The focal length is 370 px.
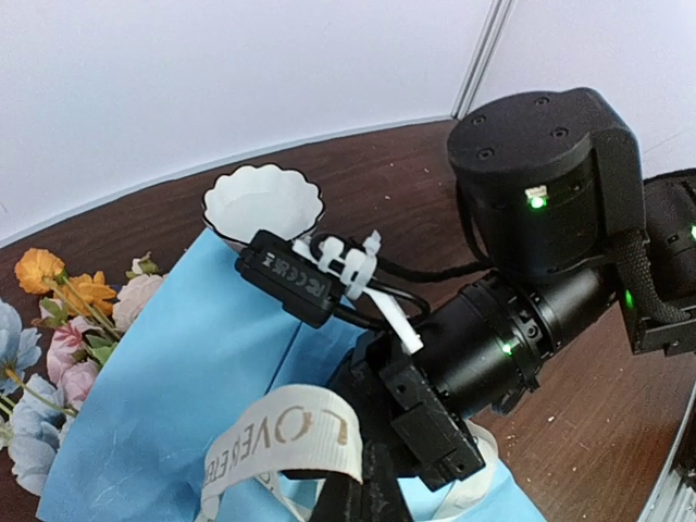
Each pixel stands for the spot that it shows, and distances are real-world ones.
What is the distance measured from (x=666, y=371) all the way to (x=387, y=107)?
67.7 centimetres

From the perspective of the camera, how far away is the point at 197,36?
1.201ft

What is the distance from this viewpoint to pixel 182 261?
202 millimetres

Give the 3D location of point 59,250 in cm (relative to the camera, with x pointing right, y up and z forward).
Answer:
(-37.1, 2.7, 35.1)

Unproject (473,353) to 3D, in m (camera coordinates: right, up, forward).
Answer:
(0.050, -0.035, 0.149)

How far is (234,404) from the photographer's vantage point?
0.204 metres

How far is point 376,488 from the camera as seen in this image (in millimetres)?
70

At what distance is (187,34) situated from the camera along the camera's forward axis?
0.356m

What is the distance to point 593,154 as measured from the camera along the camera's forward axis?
0.098m

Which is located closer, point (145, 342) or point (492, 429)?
point (145, 342)

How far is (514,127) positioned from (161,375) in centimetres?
21.5

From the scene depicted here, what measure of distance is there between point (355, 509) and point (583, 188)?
113 mm

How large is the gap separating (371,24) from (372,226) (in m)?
0.341

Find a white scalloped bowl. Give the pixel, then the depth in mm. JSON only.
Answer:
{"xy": [263, 201], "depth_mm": 446}

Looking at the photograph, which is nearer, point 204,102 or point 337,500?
point 337,500

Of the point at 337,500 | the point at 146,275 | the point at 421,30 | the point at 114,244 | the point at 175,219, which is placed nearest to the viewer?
the point at 337,500

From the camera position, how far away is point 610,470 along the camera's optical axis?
0.308 metres

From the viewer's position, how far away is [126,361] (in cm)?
17.7
